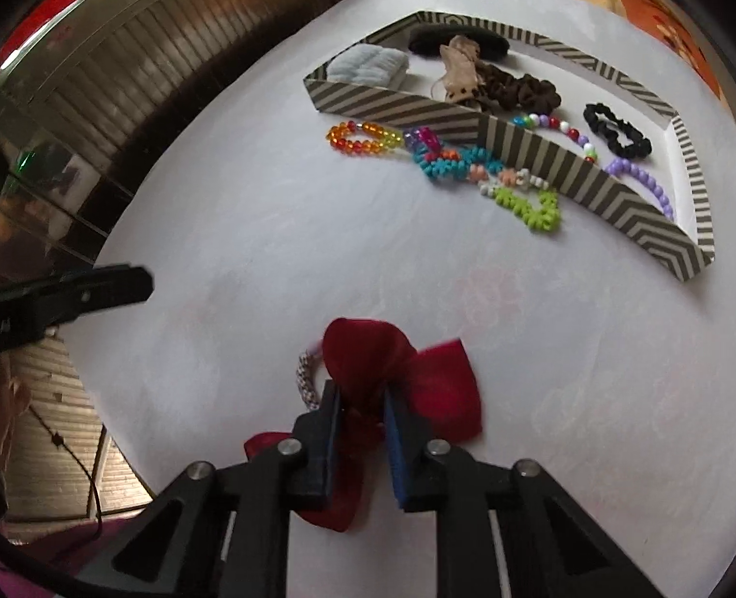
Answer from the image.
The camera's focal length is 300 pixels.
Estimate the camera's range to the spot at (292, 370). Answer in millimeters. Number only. 150
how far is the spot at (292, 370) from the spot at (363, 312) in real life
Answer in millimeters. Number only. 48
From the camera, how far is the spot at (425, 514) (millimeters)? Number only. 113
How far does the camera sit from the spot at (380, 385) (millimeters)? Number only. 115
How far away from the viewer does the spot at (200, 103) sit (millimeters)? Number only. 357
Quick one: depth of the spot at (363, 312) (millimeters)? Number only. 153
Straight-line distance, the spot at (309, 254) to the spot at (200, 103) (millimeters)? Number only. 432
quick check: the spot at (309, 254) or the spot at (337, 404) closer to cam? spot at (337, 404)
